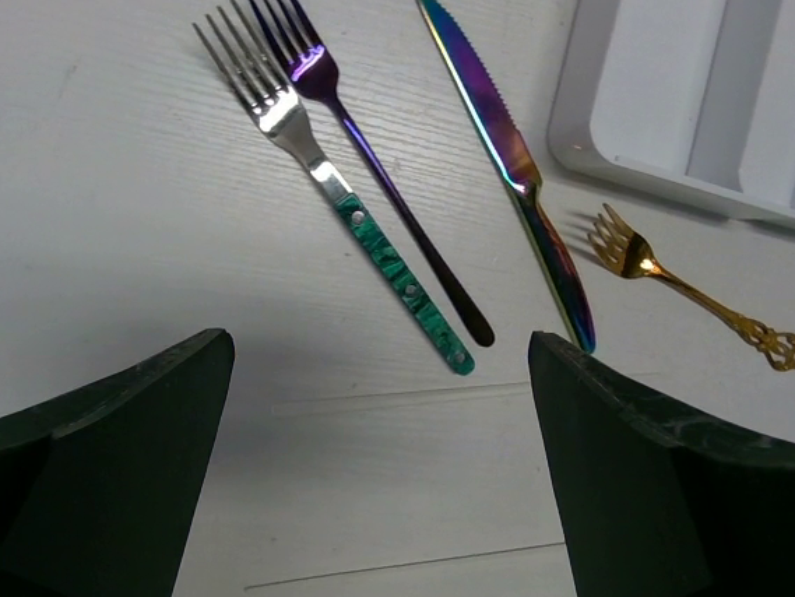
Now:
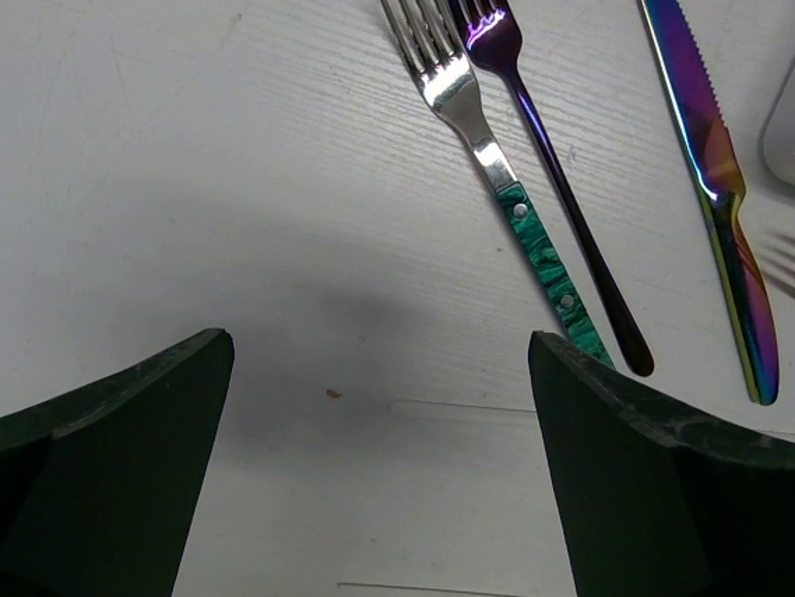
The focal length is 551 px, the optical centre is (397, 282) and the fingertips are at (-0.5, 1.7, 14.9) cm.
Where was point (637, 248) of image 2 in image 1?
[464, 238]
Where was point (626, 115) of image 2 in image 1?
[437, 127]
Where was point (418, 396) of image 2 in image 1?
[293, 396]
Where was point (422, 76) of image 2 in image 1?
[255, 109]
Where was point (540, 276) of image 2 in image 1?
[384, 272]
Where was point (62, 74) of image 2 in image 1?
out of view
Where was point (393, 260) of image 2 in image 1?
[252, 276]
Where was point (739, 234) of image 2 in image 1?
[543, 216]
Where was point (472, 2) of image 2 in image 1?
[290, 42]
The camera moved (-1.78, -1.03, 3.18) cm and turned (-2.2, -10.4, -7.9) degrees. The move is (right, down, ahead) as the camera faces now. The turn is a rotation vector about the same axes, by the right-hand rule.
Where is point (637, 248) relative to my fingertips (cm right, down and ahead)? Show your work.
Same point in image 1: (464, 238)
Lens distortion: small
Corrected for the turn = (464, 238) rotated by (2.2, 10.4, 7.9) degrees = (576, 232)
Disparity in x = 576 - 637 = -61 px
Pixels from centre = 576 - 397 = 179 px
Depth = (focal length × move right - pixels from centre × move ahead) / disparity = (551 × (-1.78) - 179 × 3.18) / (-61) = (-980.78 - 569.22) / (-61) = -1550 / (-61) = 25.4 cm
Right of the camera = (x - centre x) × depth / focal length = (637 - 397) × 25.4 / 551 = 11.1 cm
Down from the camera = (y - centre y) × depth / focal length = (248 - 282) × 25.4 / 551 = -1.6 cm
From the fingertips = (right, down, depth) - fingertips = (11.1, -1.6, 25.4) - (-0.5, 1.7, 14.9) = (11.6, -3.3, 10.5) cm
Is that point where the fingertips would close? no
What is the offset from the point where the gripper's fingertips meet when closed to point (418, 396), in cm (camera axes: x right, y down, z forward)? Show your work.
Same point in image 1: (293, 396)
Lens distortion: small
Corrected for the turn = (293, 396) rotated by (2.2, 10.4, 7.9) degrees = (381, 364)
Disparity in x = 381 - 418 = -37 px
Pixels from centre = 381 - 397 = -16 px
Depth = (focal length × move right - pixels from centre × move ahead) / disparity = (551 × (-1.78) - (-16) × 3.18) / (-37) = (-980.78 - (-50.88)) / (-37) = -929.9 / (-37) = 25.1 cm
Right of the camera = (x - centre x) × depth / focal length = (418 - 397) × 25.1 / 551 = 1.0 cm
Down from the camera = (y - centre y) × depth / focal length = (396 - 282) × 25.1 / 551 = 5.2 cm
From the fingertips = (right, down, depth) - fingertips = (1.0, 5.2, 25.1) - (-0.5, 1.7, 14.9) = (1.5, 3.5, 10.2) cm
Is that point where the fingertips would close? no
